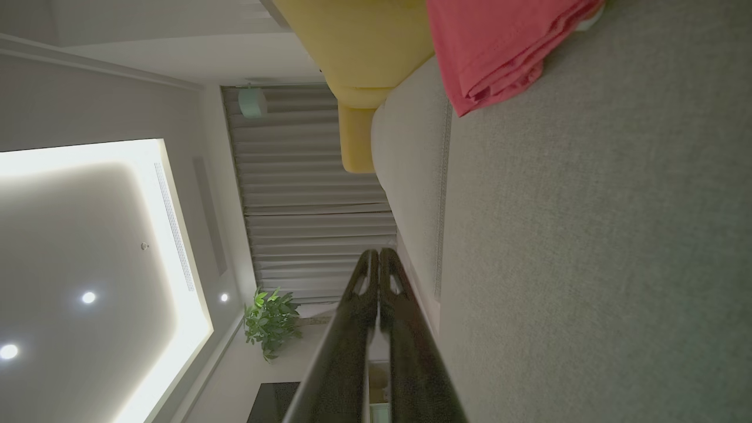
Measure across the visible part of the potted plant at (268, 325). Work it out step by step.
Actual size ≈ 59.3 cm
Edges: (245, 328), (296, 322)
Size in pixels = √((296 − 245)² + (328 − 322)²) = 51 px
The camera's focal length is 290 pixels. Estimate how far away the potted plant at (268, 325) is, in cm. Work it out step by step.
Depth = focal length × actual size / size in pixels = 290 × 59.3 / 51 = 337.2 cm
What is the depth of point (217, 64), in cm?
222.5
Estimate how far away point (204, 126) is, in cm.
344.7
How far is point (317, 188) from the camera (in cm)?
383.3
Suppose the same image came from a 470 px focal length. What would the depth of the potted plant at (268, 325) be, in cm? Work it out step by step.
Depth = focal length × actual size / size in pixels = 470 × 59.3 / 51 = 546.5 cm
